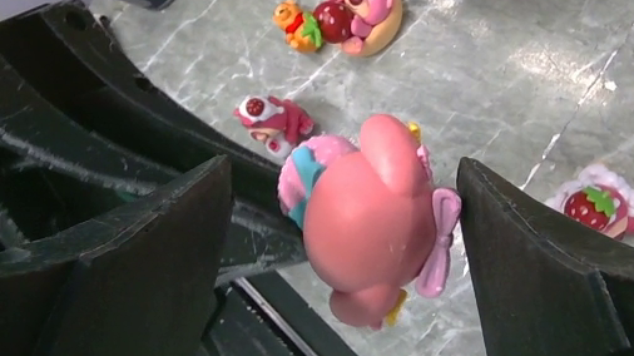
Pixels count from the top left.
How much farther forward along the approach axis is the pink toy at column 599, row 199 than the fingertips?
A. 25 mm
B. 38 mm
B
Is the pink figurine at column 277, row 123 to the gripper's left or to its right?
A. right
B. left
B
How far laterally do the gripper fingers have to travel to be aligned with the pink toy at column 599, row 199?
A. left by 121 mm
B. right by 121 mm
B
